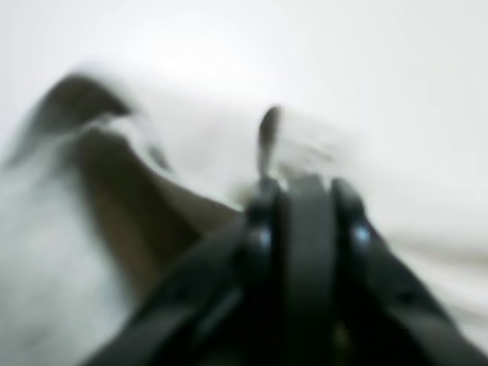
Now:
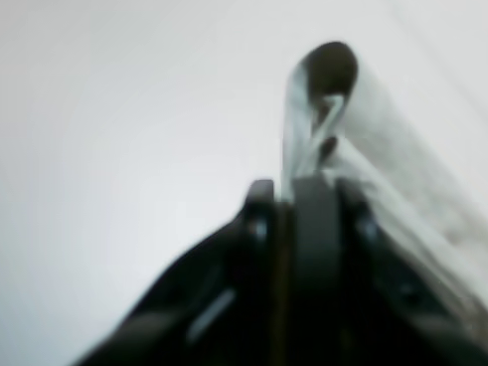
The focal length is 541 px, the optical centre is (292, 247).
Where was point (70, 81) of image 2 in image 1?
out of view
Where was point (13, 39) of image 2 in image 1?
out of view
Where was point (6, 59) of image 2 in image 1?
out of view
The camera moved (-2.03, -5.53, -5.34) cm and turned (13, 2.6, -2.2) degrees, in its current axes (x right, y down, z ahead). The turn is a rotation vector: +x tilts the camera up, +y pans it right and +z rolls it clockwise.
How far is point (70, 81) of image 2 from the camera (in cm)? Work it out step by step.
Same point in image 1: out of view, so can't triangulate
Depth by eye ≈ 27.4 cm
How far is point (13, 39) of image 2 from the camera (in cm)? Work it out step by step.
Same point in image 1: out of view, so can't triangulate
Depth by eye ≈ 27.4 cm
